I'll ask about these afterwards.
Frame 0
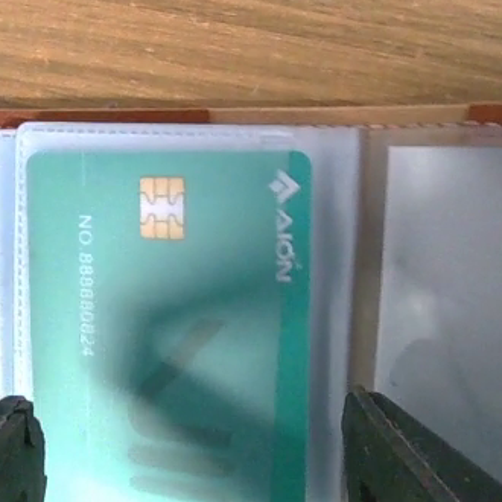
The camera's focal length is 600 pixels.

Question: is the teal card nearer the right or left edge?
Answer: left

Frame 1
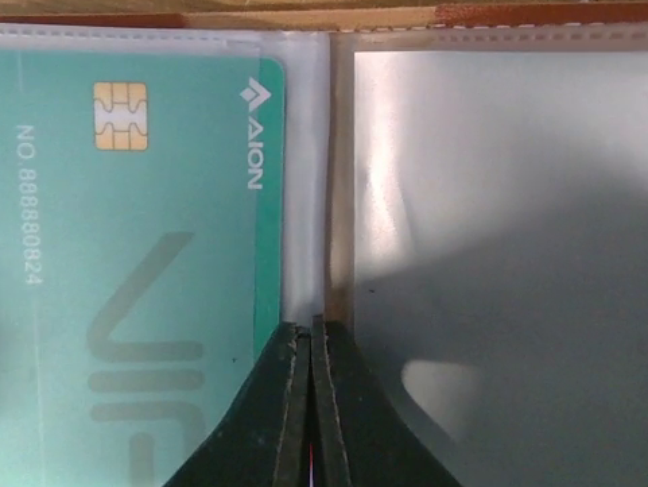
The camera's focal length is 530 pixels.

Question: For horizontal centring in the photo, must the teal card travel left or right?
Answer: right

